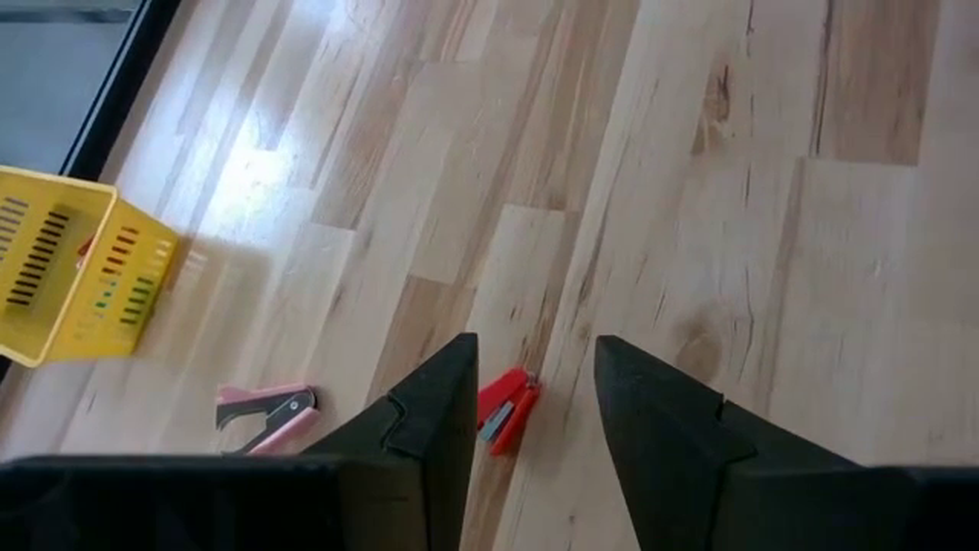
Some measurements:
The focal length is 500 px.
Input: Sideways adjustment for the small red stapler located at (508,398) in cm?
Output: With respect to the gripper tips, the lateral displacement of the small red stapler located at (508,398) is 0.3 cm to the left.
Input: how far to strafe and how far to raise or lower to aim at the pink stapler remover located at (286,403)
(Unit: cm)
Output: To aim the arm at the pink stapler remover located at (286,403), jog it 12.2 cm to the left and 9.8 cm down.
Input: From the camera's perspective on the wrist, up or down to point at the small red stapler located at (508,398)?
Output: To line up on the small red stapler located at (508,398), the camera view shows the gripper should go down.
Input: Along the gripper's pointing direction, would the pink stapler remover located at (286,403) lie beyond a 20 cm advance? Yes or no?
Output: No
